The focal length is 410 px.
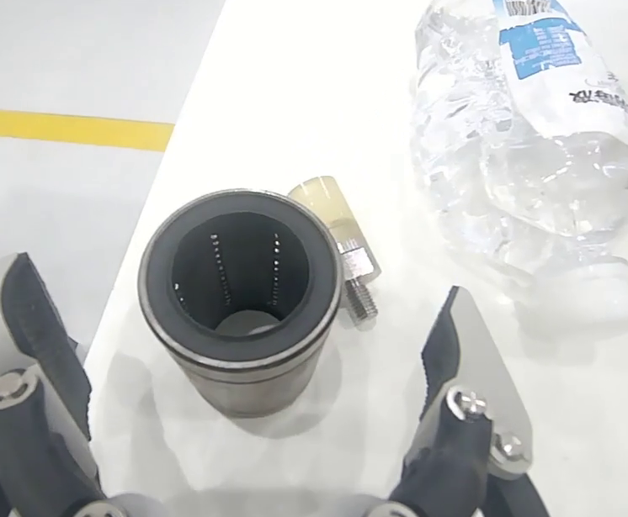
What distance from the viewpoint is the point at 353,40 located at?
0.27 meters

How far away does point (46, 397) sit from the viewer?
0.07 m

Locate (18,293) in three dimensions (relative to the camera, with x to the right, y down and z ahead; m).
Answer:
(-0.075, 0.009, 0.092)

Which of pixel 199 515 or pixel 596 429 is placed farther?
pixel 596 429

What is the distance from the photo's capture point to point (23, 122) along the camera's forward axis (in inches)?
40.09

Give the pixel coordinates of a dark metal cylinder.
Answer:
(236,303)

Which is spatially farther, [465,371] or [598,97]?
[598,97]

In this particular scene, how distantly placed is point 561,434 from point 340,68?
0.22 m

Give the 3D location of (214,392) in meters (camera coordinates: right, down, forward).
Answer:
(-0.028, 0.038, 0.112)

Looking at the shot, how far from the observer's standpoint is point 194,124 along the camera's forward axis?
0.22 metres

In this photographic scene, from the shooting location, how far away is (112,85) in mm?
1118

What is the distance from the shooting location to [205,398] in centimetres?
14.0

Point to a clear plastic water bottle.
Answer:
(520, 126)

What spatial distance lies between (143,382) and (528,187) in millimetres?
165

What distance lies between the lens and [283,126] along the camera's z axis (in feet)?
0.73

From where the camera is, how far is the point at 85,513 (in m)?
0.06

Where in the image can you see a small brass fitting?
[343,237]

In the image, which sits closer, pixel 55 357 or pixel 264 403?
pixel 55 357

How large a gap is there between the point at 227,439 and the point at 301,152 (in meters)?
0.14

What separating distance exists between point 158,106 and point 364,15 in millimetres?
968
